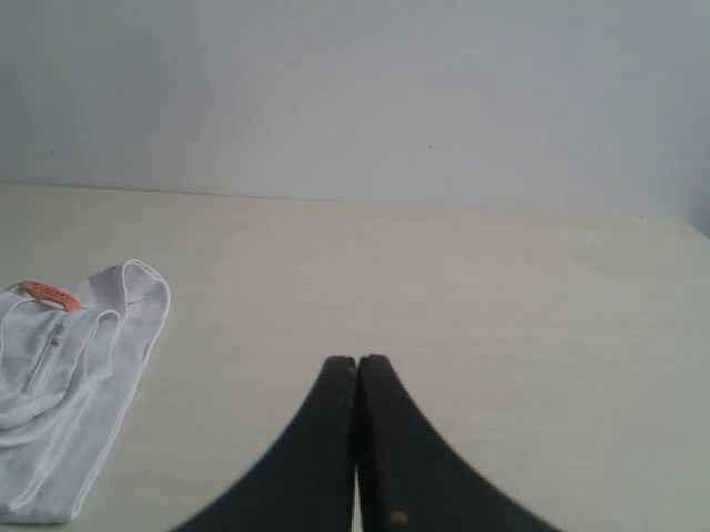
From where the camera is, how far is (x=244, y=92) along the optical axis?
2.082ft

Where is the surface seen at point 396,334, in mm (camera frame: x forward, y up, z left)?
(467, -77, -37)

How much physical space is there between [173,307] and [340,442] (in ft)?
1.385

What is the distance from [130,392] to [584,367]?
0.348m

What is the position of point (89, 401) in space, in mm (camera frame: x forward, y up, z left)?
(374, -107, 179)

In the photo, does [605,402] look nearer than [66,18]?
Yes

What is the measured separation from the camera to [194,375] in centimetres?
40.4

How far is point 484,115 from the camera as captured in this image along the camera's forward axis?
63.0cm

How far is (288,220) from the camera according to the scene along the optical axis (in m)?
0.646

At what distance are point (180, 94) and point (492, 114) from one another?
361 millimetres

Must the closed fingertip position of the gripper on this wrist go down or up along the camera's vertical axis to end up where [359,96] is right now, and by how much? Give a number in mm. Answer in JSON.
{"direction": "up", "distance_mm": 203}

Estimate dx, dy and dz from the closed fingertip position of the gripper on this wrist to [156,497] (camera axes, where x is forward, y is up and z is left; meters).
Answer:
(0.195, -0.111, 0.114)

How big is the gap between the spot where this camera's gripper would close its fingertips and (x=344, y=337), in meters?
0.339

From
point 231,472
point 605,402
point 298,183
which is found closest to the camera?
point 231,472

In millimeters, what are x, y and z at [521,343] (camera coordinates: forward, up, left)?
(469, -85, -144)

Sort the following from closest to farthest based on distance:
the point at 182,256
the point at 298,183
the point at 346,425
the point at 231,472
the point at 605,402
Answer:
the point at 346,425, the point at 231,472, the point at 605,402, the point at 182,256, the point at 298,183

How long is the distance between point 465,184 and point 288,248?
0.801 ft

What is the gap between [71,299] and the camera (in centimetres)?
44.7

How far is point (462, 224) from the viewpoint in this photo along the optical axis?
668 mm

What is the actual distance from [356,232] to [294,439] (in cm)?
55.0

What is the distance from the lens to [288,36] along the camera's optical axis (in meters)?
0.599

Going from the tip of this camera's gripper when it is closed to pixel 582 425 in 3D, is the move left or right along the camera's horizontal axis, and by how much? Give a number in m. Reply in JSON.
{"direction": "right", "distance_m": 0.161}

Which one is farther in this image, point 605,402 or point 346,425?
point 605,402

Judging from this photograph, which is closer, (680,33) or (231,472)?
(231,472)

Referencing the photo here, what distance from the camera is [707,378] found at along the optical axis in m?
0.448

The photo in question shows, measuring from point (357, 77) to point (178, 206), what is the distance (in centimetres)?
26.1

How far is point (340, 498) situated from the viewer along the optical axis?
0.067 m
